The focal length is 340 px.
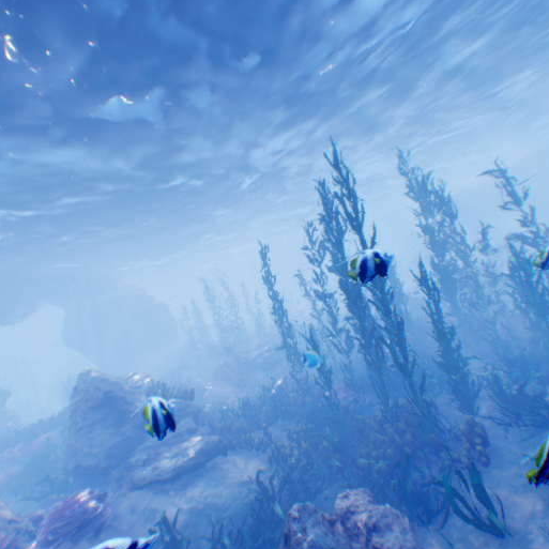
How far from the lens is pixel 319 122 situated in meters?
17.3

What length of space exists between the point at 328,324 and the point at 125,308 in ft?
67.2

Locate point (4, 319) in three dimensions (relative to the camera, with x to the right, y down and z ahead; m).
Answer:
(-22.82, 3.77, 28.82)

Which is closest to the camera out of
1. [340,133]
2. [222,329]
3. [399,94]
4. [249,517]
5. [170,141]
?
[249,517]

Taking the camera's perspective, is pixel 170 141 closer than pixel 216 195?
Yes

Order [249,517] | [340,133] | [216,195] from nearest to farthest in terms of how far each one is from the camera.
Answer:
[249,517]
[340,133]
[216,195]

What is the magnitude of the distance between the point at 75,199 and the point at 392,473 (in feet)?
58.2

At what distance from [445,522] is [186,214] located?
23698mm

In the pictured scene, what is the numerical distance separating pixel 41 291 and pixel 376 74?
1203 inches

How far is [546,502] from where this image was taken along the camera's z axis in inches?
246

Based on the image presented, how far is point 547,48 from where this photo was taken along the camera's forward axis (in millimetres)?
17417

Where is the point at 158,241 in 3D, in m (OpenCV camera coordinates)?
(-10.93, -3.16, 32.18)

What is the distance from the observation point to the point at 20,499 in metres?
13.5

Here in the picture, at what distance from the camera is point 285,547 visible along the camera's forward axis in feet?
18.2

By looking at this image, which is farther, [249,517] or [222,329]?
[222,329]

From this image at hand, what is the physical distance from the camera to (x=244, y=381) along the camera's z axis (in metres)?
20.7

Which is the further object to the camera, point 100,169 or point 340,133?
point 340,133

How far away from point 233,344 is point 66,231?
59.1ft

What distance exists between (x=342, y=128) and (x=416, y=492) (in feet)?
57.0

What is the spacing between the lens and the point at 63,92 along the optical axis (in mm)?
9653

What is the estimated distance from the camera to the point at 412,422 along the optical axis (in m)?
9.91

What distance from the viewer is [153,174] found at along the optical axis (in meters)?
17.1

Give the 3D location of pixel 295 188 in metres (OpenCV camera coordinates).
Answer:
(1.81, -7.36, 29.25)
